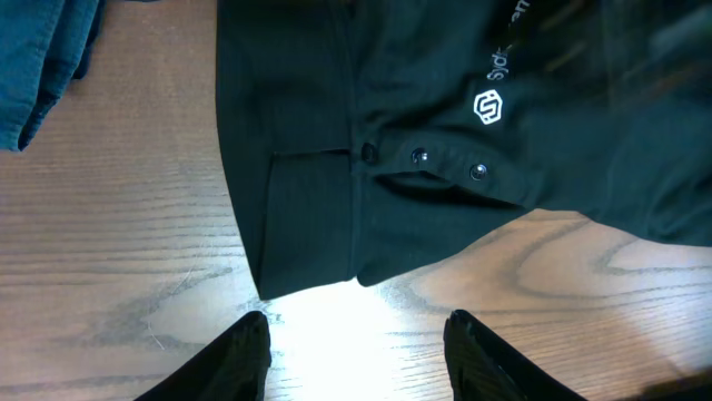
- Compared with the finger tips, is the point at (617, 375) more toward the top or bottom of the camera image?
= Bottom.
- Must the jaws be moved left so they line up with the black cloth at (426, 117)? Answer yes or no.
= No.
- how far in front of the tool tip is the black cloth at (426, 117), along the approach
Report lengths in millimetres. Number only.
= 179
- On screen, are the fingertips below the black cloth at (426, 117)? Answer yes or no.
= Yes.
